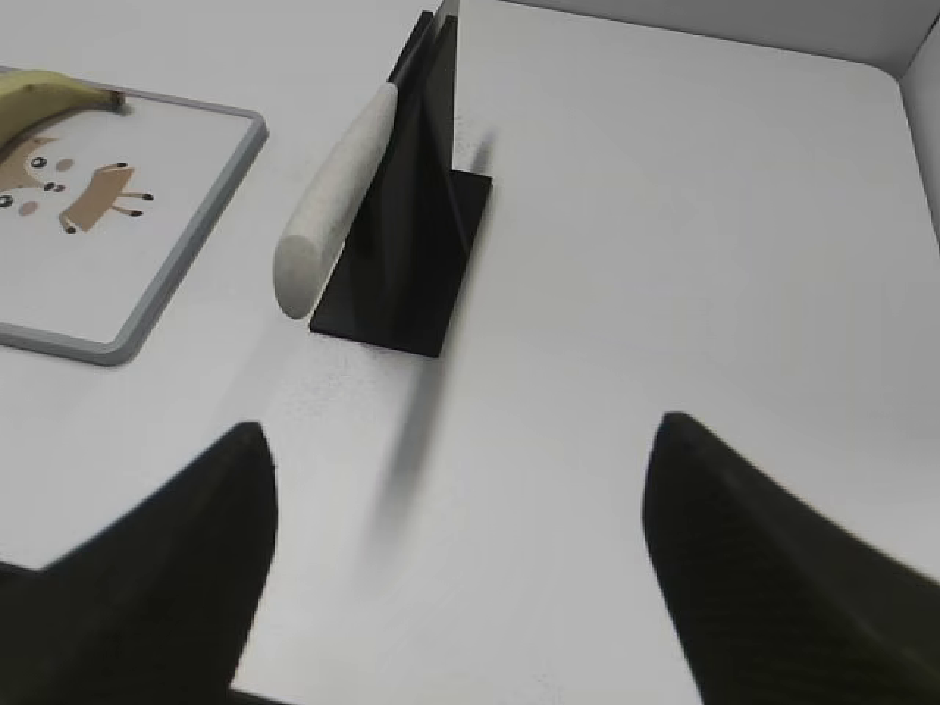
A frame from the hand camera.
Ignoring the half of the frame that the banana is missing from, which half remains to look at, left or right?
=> left
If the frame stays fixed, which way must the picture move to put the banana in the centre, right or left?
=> right
